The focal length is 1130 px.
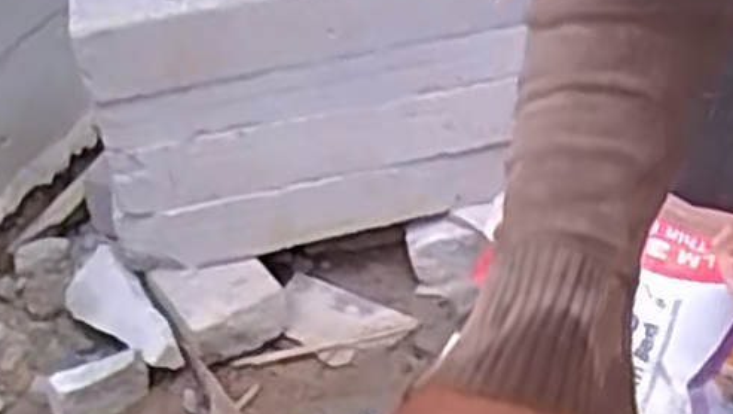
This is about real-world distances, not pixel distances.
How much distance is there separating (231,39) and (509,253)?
0.989 m

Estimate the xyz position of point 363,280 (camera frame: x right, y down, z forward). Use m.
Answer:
(-0.003, 0.102, 1.552)

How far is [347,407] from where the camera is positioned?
4.663 feet

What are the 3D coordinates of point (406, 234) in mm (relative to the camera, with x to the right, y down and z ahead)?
(55, 38, 1536)

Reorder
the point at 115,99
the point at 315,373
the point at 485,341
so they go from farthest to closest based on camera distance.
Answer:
the point at 315,373 → the point at 115,99 → the point at 485,341

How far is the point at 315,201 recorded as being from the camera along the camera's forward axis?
1486 millimetres

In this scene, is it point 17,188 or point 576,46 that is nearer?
point 576,46

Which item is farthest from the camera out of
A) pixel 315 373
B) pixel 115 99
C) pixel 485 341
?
pixel 315 373

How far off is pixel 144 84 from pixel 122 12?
8.3cm

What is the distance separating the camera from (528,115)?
434mm

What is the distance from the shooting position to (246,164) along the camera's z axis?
141.8 centimetres

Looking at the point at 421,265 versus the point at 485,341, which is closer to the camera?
the point at 485,341

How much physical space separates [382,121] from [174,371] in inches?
16.25

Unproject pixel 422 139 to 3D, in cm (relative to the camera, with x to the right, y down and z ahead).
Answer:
(7.3, -8.5, 144.7)

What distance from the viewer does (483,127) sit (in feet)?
4.759

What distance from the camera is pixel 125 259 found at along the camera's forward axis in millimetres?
1501

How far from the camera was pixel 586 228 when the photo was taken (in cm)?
40.6

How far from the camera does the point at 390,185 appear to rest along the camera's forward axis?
1.487 metres

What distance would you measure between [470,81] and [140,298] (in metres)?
0.509

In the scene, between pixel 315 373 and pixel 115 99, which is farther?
pixel 315 373

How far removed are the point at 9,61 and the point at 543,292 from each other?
4.177 ft

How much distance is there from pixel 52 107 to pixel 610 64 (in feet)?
4.306

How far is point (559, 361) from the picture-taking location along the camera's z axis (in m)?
0.386
